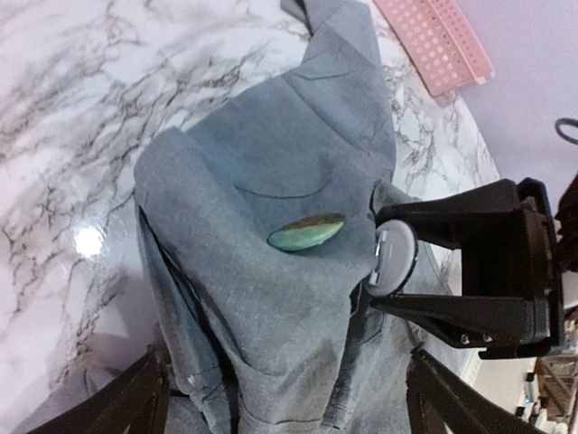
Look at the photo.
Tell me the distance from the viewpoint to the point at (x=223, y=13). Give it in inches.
Roughly 10 inches.
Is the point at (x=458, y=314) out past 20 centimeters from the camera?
No.
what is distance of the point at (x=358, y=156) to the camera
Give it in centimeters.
Roughly 28 centimeters.
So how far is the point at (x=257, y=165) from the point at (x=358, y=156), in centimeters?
Roughly 10 centimeters.
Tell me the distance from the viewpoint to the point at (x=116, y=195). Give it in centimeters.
Roughly 17 centimeters.
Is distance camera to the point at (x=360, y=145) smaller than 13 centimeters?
No.
